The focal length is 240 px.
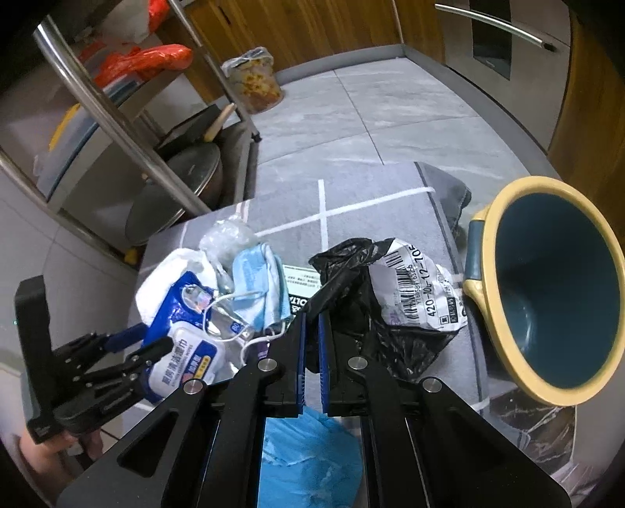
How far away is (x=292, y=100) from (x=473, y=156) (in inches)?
33.76

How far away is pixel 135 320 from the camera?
12.87 inches

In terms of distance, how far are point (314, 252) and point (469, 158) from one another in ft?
1.928

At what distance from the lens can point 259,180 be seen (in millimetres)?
747

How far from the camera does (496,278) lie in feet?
0.546

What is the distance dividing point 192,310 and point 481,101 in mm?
989

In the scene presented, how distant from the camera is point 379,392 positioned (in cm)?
6.1

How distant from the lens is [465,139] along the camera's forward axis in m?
0.572

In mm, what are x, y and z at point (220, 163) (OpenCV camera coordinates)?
(-217, -222, 503)

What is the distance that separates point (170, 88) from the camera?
822 mm

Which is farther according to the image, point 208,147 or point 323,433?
point 208,147

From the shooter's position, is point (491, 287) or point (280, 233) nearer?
point (491, 287)

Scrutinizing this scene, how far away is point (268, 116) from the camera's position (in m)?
0.964

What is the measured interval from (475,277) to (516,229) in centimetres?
16.3

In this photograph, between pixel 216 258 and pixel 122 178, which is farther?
pixel 122 178

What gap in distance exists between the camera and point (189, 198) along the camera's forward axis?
390 mm

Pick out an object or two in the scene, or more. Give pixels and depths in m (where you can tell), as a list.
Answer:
- blue bin [554, 288]
- black plastic bag [351, 312]: 0.120 m

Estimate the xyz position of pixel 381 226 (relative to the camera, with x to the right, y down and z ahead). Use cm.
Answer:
(7.8, -3.7, 26.4)
